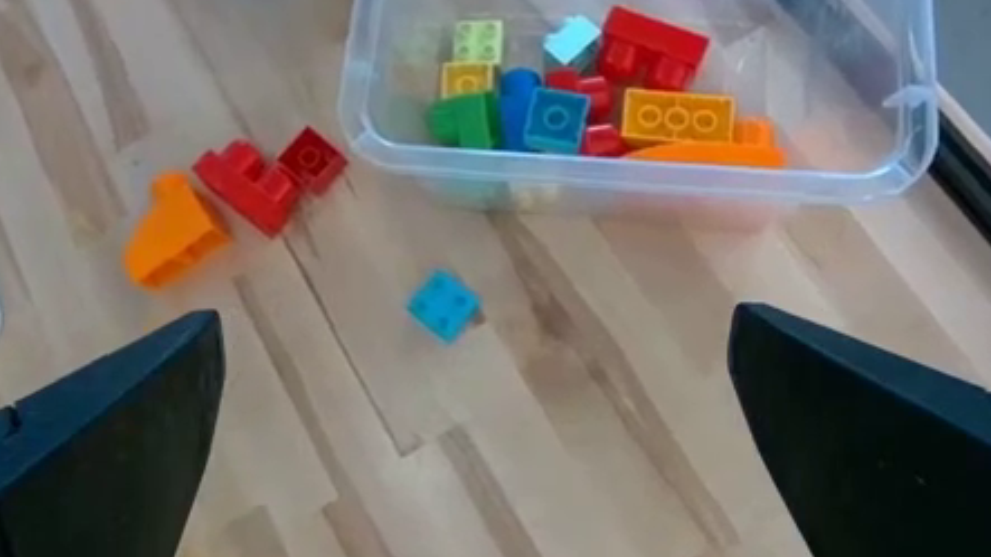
<question>If the small blue block at (441, 305) tows the orange block at (171, 229) behind it, which way is the pair heading in the image, right or left?</question>
<answer>right</answer>
<question>Suppose the small blue block at (441, 305) and the orange block at (171, 229) switched positions. On which side of the small blue block at (441, 305) would the orange block at (171, 229) then be, left or right?</question>
<answer>right</answer>
